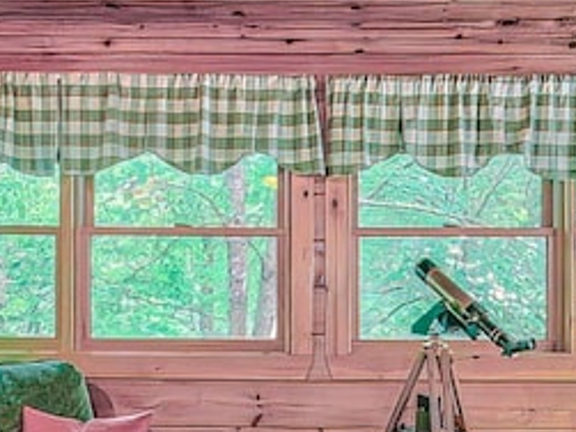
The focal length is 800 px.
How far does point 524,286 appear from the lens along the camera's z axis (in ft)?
10.1

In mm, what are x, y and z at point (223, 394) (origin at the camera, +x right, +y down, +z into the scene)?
(-242, 676, 2986)

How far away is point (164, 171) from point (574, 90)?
1.59 metres

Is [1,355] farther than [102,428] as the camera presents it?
Yes

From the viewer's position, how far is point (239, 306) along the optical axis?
3111mm

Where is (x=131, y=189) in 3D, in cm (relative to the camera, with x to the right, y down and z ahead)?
(-61, -10, 316)

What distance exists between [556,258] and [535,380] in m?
0.48

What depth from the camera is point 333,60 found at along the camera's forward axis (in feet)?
10.1

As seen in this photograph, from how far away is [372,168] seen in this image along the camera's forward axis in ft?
10.3

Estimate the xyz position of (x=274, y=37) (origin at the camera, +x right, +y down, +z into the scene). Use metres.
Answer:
(-0.05, -0.66, 3.08)

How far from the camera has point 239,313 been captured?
311cm

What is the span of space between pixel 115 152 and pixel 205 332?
0.76m

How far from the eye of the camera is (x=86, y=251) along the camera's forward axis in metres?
3.13

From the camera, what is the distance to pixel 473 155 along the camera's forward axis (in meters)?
2.98

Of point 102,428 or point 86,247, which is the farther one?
point 86,247

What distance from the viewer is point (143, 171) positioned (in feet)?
10.4

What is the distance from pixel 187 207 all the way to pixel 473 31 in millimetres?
1275

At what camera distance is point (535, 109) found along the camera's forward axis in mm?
2988

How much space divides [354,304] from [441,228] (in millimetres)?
449

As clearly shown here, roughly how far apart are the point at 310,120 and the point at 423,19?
55 centimetres
